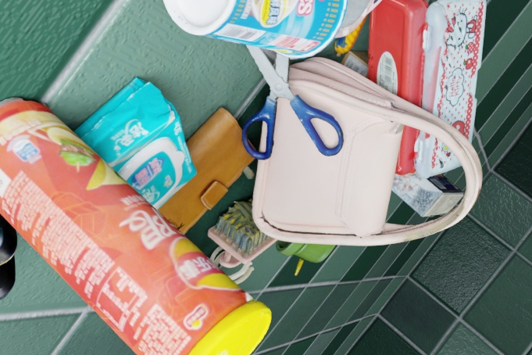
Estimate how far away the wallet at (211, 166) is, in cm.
71.3
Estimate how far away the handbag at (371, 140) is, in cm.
75.4
